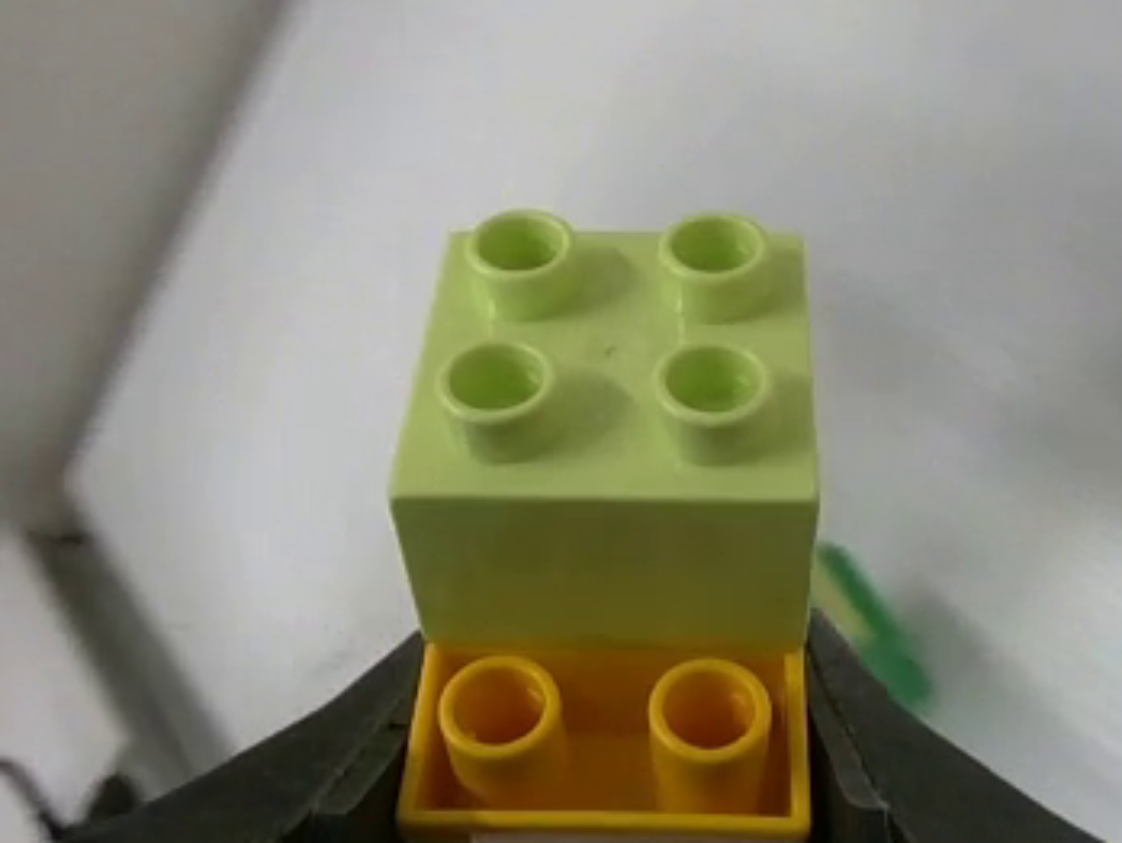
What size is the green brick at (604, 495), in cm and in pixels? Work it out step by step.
Real size ~ 4.1 cm
Opposite edges: (604, 233), (604, 641)
Size in pixels = 641 - 233 = 408 px
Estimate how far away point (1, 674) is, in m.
0.657
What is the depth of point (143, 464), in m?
0.625
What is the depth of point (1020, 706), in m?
0.316
